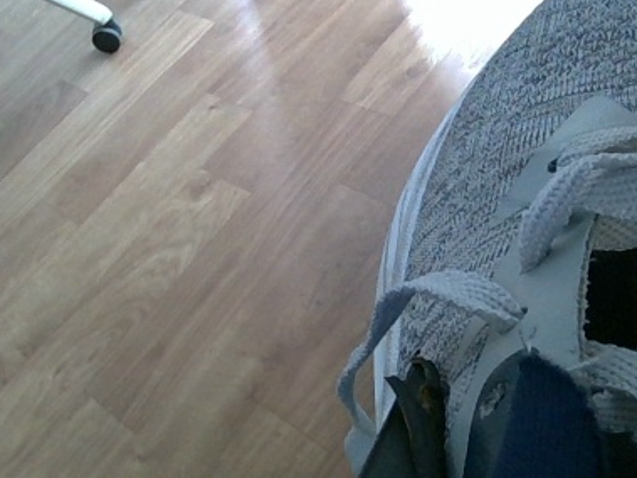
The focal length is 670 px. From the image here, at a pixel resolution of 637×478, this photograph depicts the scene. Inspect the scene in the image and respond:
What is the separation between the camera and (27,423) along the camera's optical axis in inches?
36.03

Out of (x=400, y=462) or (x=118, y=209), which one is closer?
(x=400, y=462)

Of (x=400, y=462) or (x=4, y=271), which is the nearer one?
(x=400, y=462)

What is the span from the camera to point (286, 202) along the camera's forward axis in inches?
37.97

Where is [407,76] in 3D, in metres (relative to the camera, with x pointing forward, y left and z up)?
(1.005, -0.135, 0.244)

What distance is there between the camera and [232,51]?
1195 mm

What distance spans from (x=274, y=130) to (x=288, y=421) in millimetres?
463

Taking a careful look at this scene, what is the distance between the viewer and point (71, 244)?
1.075 metres

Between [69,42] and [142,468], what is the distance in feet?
3.062

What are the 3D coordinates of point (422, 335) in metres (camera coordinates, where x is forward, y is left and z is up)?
(0.110, -0.017, -0.016)

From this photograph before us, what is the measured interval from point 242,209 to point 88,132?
39.9 cm

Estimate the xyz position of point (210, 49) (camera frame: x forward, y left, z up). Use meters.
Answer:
(1.221, 0.190, 0.338)

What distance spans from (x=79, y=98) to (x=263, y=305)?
64.0 centimetres

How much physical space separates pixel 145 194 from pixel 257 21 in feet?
1.265

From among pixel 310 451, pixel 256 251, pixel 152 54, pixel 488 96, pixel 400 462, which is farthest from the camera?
pixel 152 54

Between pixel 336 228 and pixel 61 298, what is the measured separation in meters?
0.430

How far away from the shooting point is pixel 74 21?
1.441 m

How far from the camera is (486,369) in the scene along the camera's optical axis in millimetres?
85

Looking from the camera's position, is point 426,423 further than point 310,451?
No

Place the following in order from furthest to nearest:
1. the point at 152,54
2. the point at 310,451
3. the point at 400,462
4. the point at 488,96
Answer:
the point at 152,54
the point at 310,451
the point at 488,96
the point at 400,462

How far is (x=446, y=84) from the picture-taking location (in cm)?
96.7

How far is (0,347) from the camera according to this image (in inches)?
39.68

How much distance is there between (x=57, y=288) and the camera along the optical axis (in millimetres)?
1035
